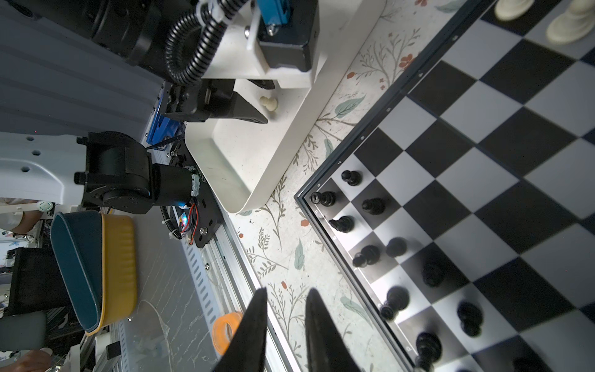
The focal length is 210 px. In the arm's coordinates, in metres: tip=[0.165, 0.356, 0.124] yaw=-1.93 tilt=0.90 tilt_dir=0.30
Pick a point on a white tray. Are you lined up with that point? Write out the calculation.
White tray: at (242, 152)
Where the gripper would land if it went straight down: (356, 267)
Gap right in the image ~ -0.159 m
Gap up in the image ~ 0.127 m
Image right, in the arm's axes = (cos(yaw), sin(yaw)) = (cos(-1.93), sin(-1.93)) = (-0.352, -0.936)
Image up, in the arm's axes = (-sin(yaw), cos(yaw)) = (0.936, -0.352)
Move = gap right * image right + gap up * image up = -0.159 * (-0.352, -0.936) + 0.127 * (0.936, -0.352) = (0.175, 0.104) m
Target = tip + move = (0.165, 0.356) + (0.175, 0.104) = (0.340, 0.460) m
Distance to move = sqrt(0.175**2 + 0.104**2) = 0.204 m
Lined up (within 0.02 m)? 0.204 >= 0.02, so no
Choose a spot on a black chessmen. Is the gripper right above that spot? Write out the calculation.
Black chessmen: at (469, 314)
Where the gripper would land if it went straight down: (356, 267)
Gap right in the image ~ 0.067 m
Gap up in the image ~ -0.016 m
Image right, in the arm's axes = (cos(yaw), sin(yaw)) = (cos(-1.93), sin(-1.93)) = (-0.352, -0.936)
Image up, in the arm's axes = (-sin(yaw), cos(yaw)) = (0.936, -0.352)
Move = gap right * image right + gap up * image up = 0.067 * (-0.352, -0.936) + (-0.016) * (0.936, -0.352) = (-0.039, -0.057) m
Target = tip + move = (0.165, 0.356) + (-0.039, -0.057) = (0.126, 0.299) m
Distance to move = sqrt((-0.039)**2 + (-0.057)**2) = 0.069 m
Lined up (within 0.02 m)? 0.069 >= 0.02, so no
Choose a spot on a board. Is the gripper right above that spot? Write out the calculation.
Board: at (469, 149)
Where the gripper would land if it went straight down: (356, 267)
Gap right in the image ~ 0.079 m
Gap up in the image ~ 0.074 m
Image right, in the arm's axes = (cos(yaw), sin(yaw)) = (cos(-1.93), sin(-1.93)) = (-0.352, -0.936)
Image up, in the arm's axes = (-sin(yaw), cos(yaw)) = (0.936, -0.352)
Move = gap right * image right + gap up * image up = 0.079 * (-0.352, -0.936) + 0.074 * (0.936, -0.352) = (0.041, -0.100) m
Target = tip + move = (0.165, 0.356) + (0.041, -0.100) = (0.206, 0.256) m
Distance to move = sqrt(0.041**2 + (-0.100)**2) = 0.108 m
Lined up (within 0.02 m)? 0.108 >= 0.02, so no
